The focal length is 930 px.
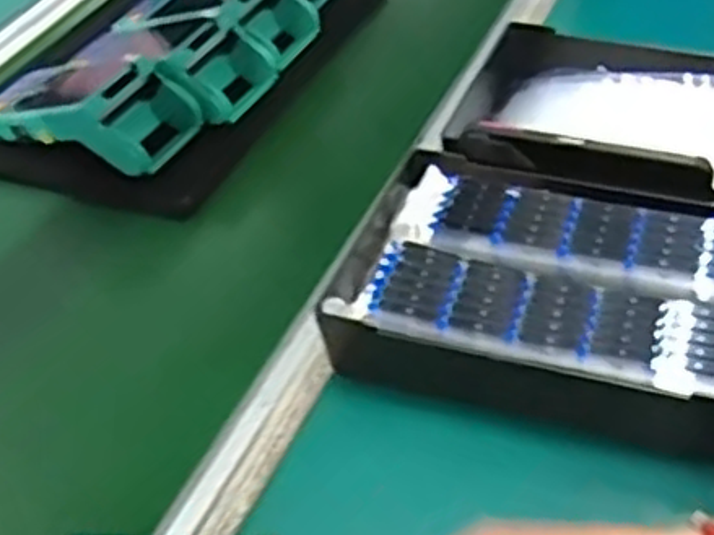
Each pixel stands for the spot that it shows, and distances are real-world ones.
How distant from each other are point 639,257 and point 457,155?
152mm

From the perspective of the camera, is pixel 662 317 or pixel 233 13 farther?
pixel 233 13

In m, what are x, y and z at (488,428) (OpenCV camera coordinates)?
(0.076, 0.092, 0.520)

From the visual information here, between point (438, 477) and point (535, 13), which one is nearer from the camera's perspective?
point (438, 477)

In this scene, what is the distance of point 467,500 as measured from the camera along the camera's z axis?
1.665 ft

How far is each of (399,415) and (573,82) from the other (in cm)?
31.1

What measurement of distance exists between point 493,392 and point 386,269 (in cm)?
9.3

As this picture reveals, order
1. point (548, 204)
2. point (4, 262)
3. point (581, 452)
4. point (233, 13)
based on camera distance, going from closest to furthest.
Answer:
point (581, 452), point (548, 204), point (233, 13), point (4, 262)

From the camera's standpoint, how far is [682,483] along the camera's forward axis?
47.5 centimetres

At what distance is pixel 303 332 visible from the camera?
23.74 inches

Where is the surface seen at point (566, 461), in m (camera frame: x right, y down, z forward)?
(0.117, 0.107, 0.497)

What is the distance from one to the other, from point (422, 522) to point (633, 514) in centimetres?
11.7

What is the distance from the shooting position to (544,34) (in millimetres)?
727

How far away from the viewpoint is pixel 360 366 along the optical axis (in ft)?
1.818

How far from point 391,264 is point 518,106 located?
228 millimetres

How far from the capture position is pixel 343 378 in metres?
0.565

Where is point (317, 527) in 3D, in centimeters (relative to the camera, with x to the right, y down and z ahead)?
(-1.9, 14.4, 51.5)

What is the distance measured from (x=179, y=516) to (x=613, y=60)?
44.1cm

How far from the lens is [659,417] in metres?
0.473

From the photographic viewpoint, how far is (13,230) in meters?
0.966

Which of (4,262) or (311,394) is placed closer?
(311,394)

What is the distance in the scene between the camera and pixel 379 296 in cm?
52.2

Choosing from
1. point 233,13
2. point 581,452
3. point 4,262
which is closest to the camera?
point 581,452
